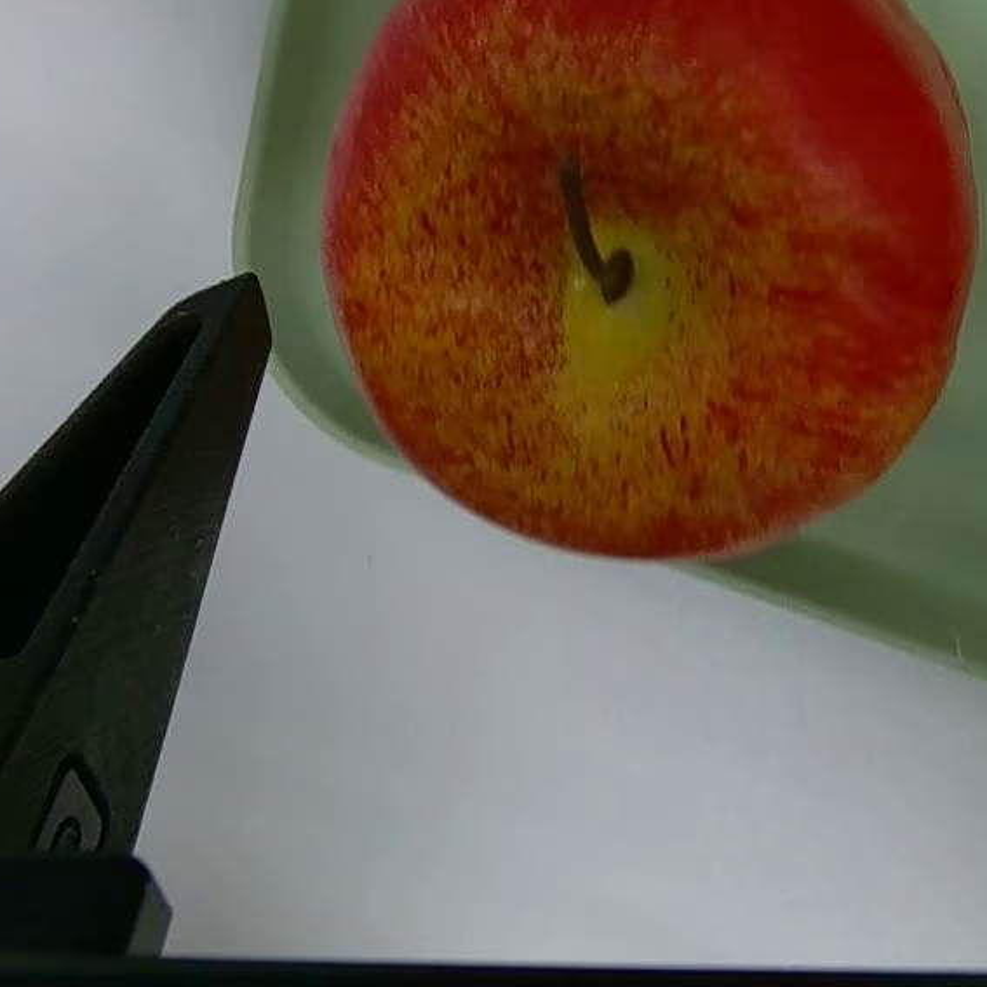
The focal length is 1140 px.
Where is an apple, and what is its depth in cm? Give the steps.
Location: (651, 220)
Endpoints: (326, 223), (973, 223)
Size in pixels = 973 − 326 = 647 px
Physical size ≈ 7.0 cm
Depth = focal length × physical size / size in pixels = 1140 × 7.0 / 647 = 12.3 cm
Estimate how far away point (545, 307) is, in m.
0.123
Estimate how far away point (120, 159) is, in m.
0.209
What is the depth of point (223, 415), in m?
0.115
